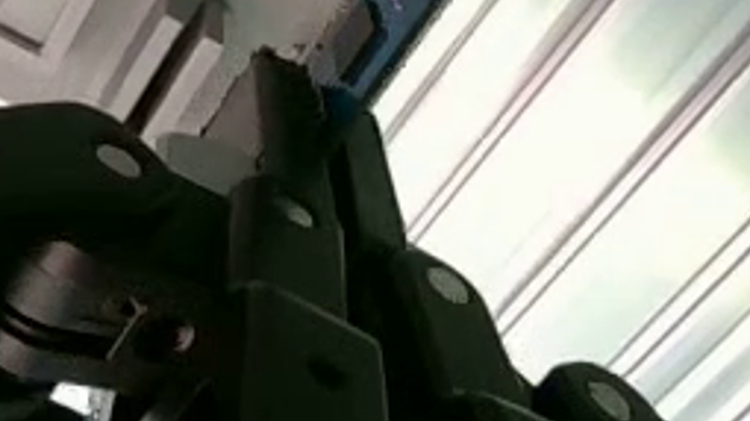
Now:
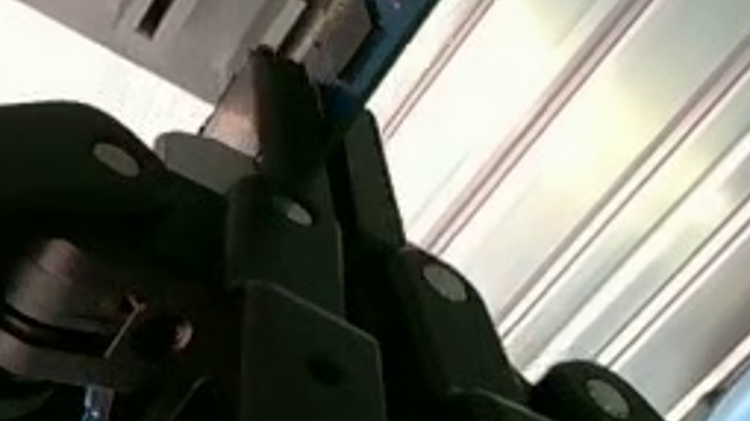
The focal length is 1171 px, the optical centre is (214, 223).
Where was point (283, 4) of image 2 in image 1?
hidden
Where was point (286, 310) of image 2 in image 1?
on the gripper
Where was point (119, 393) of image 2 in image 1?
moved
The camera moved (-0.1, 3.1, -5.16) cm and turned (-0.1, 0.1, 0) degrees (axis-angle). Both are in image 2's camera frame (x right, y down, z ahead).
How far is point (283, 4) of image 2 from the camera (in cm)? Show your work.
Same point in image 1: hidden, so can't triangulate
Depth by eye ≈ 31.4 cm
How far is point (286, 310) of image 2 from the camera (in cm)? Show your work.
Same point in image 1: it moves with the camera, so can't triangulate
Depth by eye ≈ 10.1 cm
